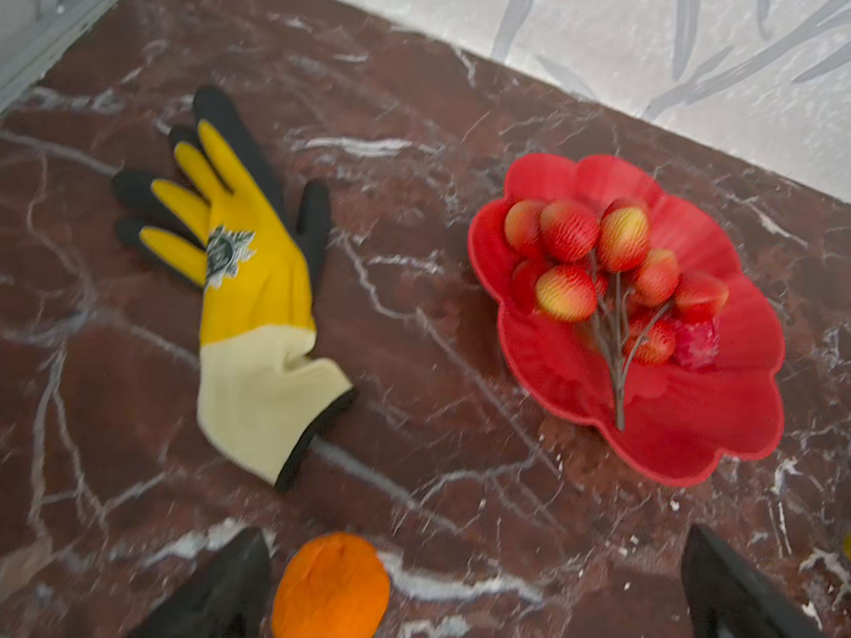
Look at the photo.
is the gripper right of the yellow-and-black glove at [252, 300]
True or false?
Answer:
True
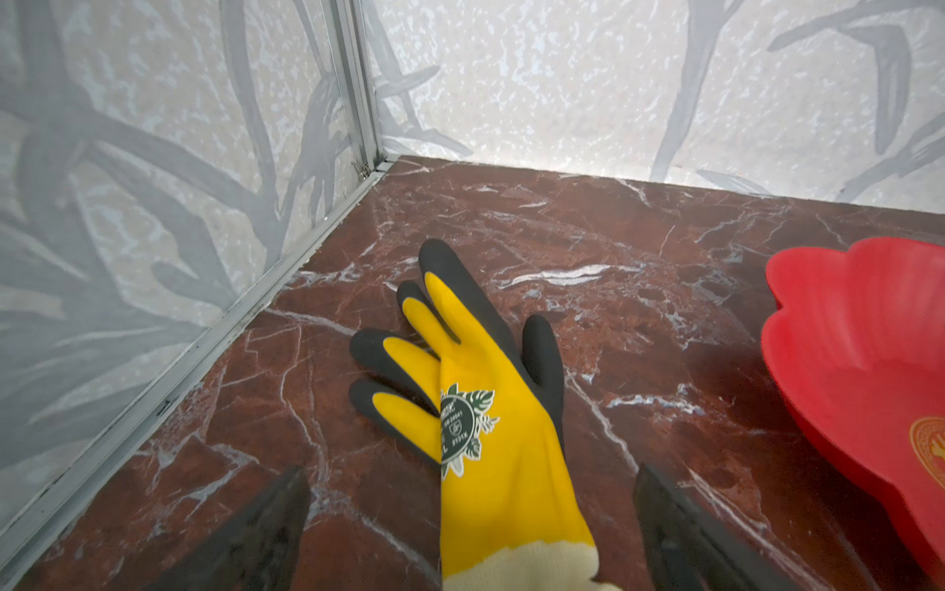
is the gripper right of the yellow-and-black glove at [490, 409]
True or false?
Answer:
False
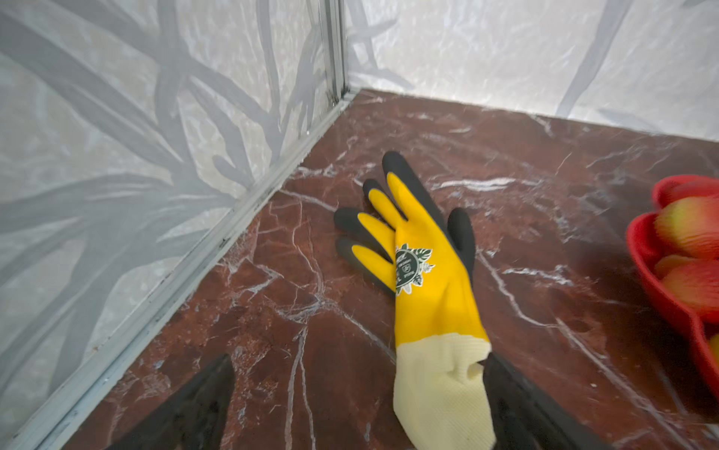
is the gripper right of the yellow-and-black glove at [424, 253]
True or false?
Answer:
False
